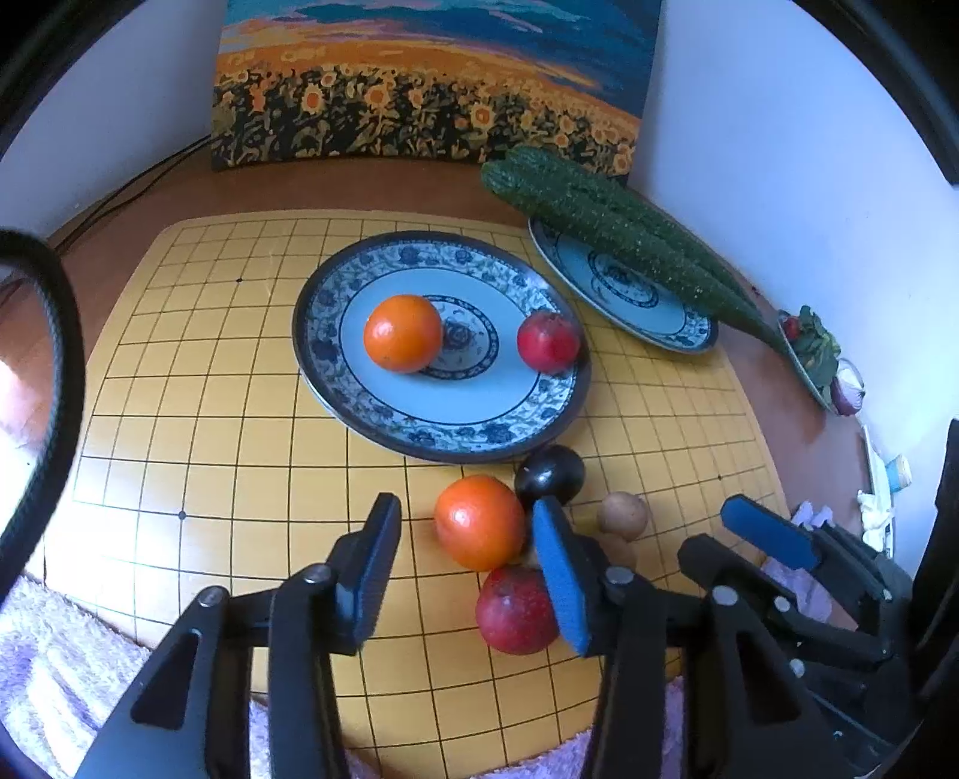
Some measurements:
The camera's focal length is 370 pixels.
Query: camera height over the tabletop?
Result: ~13.8 centimetres.
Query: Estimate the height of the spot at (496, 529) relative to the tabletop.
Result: ~2.6 centimetres.
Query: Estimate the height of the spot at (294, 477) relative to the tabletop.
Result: ~0.0 centimetres.
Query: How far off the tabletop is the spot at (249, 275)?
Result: ~0.0 centimetres.
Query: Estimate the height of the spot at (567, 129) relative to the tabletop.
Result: ~6.5 centimetres.
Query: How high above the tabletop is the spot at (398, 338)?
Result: ~2.8 centimetres.
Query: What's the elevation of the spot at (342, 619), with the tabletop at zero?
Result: ~5.6 centimetres.
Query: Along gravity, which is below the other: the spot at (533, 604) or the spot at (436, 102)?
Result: The spot at (533, 604).
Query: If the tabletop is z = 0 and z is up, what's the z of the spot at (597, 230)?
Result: ~4.1 centimetres.
